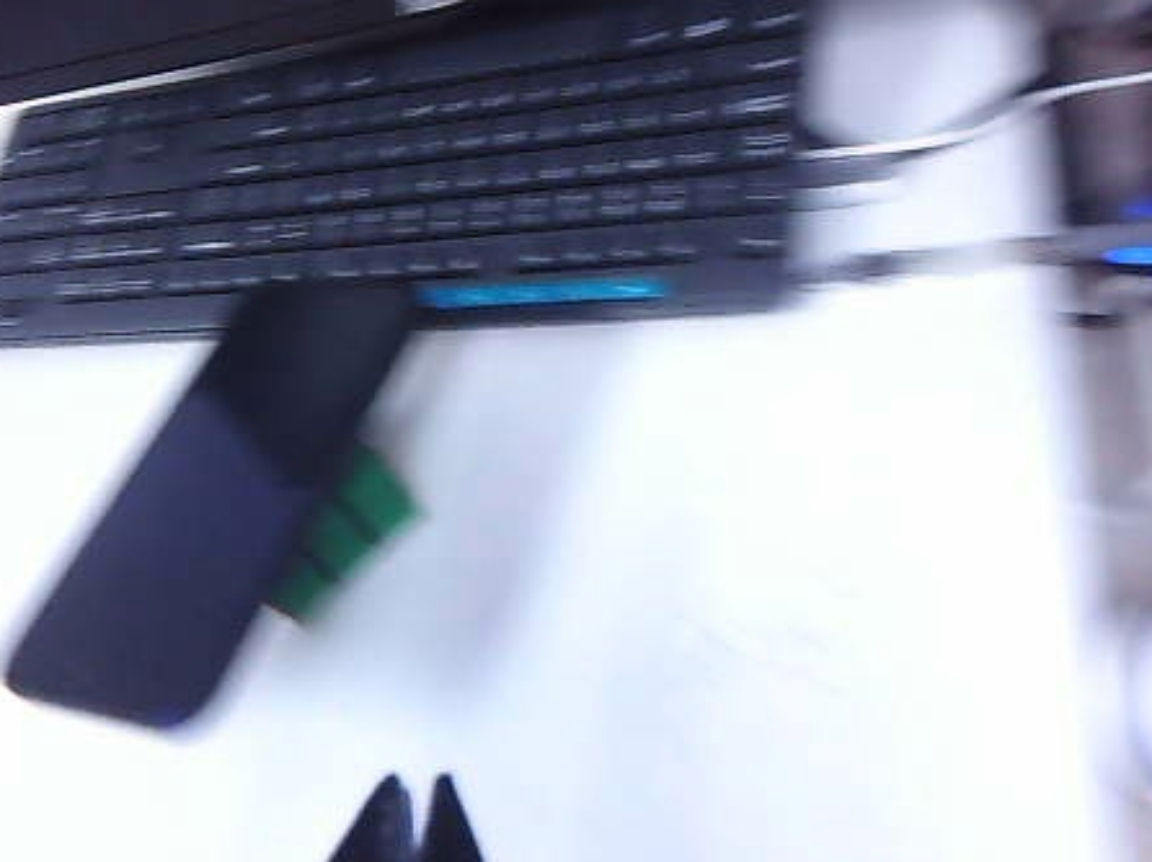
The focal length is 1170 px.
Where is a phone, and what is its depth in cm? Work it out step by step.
Location: (213, 499)
Endpoints: (89, 711), (372, 285)
Apparent size = sqrt((372 - 89)^2 + (711 - 285)^2) = 511 px
Real size ≈ 16.3 cm
Distance from the camera = focal length * real size / apparent size = 1170 * 16.3 / 511 = 37.3 cm
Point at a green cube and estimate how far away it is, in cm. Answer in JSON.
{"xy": [357, 509], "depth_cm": 40.0}
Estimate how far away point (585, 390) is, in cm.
43.4
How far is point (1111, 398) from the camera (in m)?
0.41
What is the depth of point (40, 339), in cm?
56.5
